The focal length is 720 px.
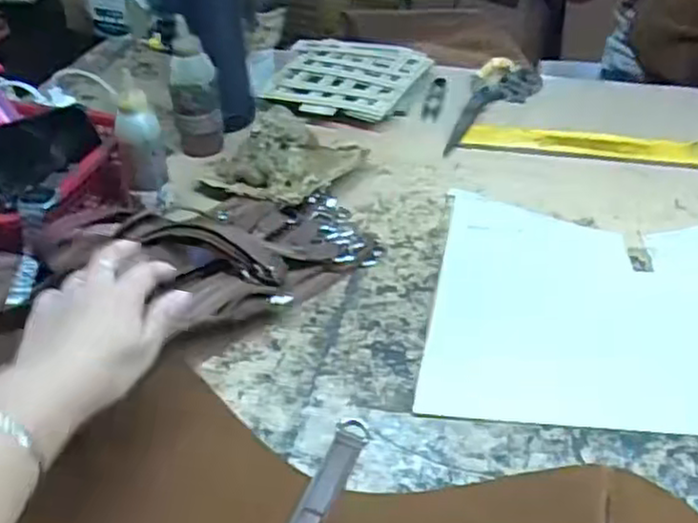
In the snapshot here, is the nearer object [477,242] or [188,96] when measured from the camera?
[477,242]

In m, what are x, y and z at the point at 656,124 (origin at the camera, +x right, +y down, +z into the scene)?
(0.361, -0.161, 0.843)

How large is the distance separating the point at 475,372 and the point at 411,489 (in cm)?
11.9

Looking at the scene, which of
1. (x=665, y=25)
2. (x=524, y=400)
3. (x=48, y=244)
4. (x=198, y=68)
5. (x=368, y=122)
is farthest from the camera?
(x=665, y=25)

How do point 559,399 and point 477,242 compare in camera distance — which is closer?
point 559,399

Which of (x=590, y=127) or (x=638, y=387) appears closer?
(x=638, y=387)

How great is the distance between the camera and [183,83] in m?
0.790

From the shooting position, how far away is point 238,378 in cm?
56.1

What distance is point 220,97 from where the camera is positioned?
2.793ft

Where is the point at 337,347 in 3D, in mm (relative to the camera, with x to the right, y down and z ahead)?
(-10, 70, 585)

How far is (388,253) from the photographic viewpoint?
67.6cm

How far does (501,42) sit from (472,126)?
2.308ft

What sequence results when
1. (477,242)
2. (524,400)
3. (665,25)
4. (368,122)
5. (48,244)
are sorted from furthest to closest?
(665,25) > (368,122) > (477,242) > (48,244) > (524,400)

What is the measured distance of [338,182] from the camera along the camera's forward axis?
2.519ft

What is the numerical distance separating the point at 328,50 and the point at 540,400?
63.0 cm

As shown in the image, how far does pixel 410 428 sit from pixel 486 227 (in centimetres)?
25.7

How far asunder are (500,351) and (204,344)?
238mm

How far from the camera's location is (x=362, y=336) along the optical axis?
593 millimetres

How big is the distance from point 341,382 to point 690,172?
0.478m

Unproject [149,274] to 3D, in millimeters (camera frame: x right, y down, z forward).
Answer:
(-139, 9, 498)

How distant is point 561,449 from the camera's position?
497mm

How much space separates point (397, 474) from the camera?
1.595ft

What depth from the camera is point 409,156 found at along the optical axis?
0.822 meters
